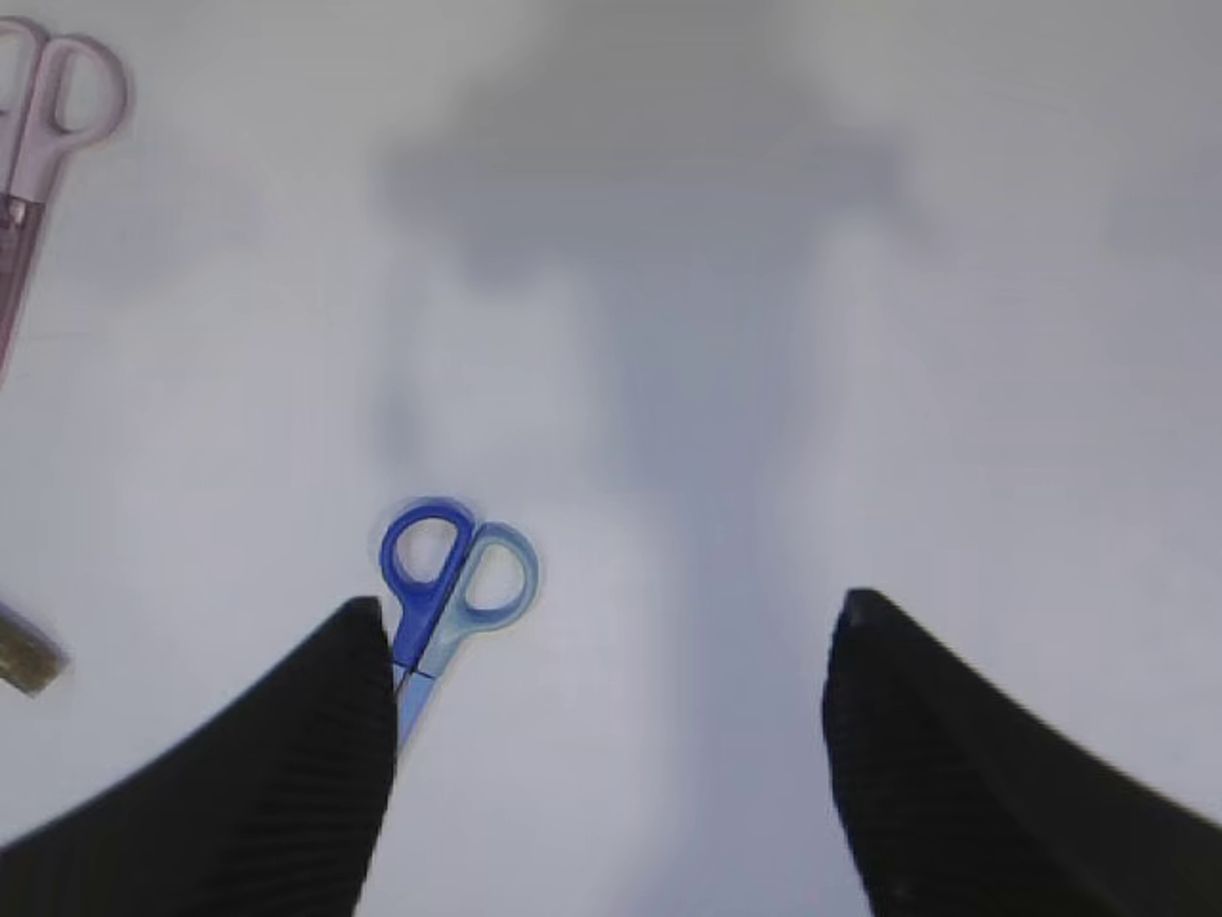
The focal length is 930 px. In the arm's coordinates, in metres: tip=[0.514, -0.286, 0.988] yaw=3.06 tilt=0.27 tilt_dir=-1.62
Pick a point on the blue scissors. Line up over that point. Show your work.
Blue scissors: pixel (449, 583)
Where the gripper would land: (601, 404)
Offset right in the picture ≈ -0.051 m
Offset up in the picture ≈ -0.059 m
Picture right, in the arm's axes = (cos(yaw), sin(yaw)) = (cos(3.06), sin(3.06)) = (-0.997, 0.082)
Picture up, in the arm's axes = (-sin(yaw), cos(yaw)) = (-0.082, -0.997)
Move = offset right · picture right + offset up · picture up = -0.051 · (-0.997, 0.082) + (-0.059) · (-0.082, -0.997) = (0.056, 0.055) m
Goal = tip + move = (0.514, -0.286) + (0.056, 0.055) = (0.570, -0.231) m
Length of the move = √(0.056² + 0.055²) = 0.078 m
Lined up already (within 0.02 m)? 0.078 ≥ 0.02, so no
